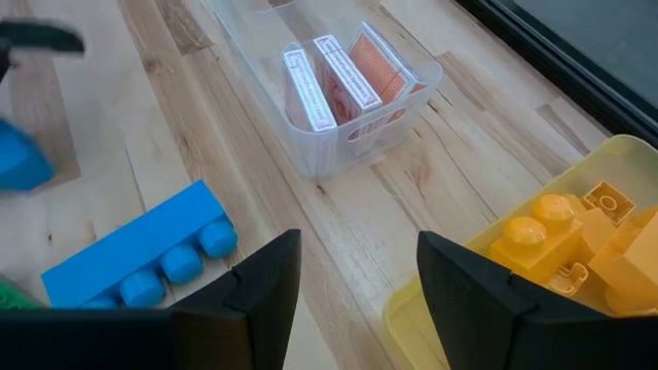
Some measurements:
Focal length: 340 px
Q: Looking at this image, which object is farther from the gripper's fingertips: the large blue plastic brick seen at (108, 278) or the small blue brick seen at (26, 170)?
A: the small blue brick
Q: If the large blue plastic brick seen at (108, 278) marks the destination, how far should the yellow bin seen at (620, 163) travel left/right, up/down and forward/back as the camera sees it? Give it in centimeters. Roughly is fine.
A: left by 40 cm, down by 8 cm, back by 4 cm
